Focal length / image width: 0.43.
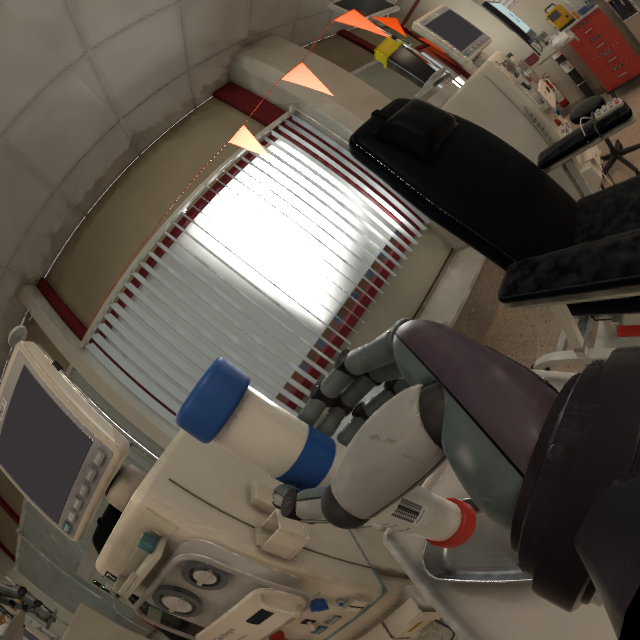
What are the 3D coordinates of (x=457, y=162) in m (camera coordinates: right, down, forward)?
(0.452, -0.517, 0.729)

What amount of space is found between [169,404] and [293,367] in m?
0.773

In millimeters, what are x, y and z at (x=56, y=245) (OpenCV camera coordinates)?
(-1864, -527, 1274)

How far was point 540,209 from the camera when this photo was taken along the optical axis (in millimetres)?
690

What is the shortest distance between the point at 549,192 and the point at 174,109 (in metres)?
2.354

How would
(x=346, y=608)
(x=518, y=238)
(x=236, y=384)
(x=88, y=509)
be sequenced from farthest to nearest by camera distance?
1. (x=518, y=238)
2. (x=346, y=608)
3. (x=88, y=509)
4. (x=236, y=384)

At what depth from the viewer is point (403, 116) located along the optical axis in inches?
27.40

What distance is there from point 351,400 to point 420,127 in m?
0.875

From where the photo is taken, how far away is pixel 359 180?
1.839 metres

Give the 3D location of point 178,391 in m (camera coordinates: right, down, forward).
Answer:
(-0.831, 0.420, 1.445)

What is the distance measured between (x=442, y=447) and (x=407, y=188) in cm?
81.4

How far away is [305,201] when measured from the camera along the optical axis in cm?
165.4

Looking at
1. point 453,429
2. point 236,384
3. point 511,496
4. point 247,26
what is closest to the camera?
point 511,496

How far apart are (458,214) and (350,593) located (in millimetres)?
1005

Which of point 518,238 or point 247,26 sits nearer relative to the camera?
point 518,238

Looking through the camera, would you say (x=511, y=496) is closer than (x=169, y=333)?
Yes

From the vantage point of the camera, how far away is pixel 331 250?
1.697 m

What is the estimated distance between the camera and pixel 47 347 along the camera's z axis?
1.294 m

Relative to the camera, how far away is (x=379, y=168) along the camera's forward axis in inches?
29.85

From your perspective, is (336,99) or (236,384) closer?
(236,384)

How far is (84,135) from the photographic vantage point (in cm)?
93.0

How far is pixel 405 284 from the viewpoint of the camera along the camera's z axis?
1926mm

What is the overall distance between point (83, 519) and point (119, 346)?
1253 millimetres
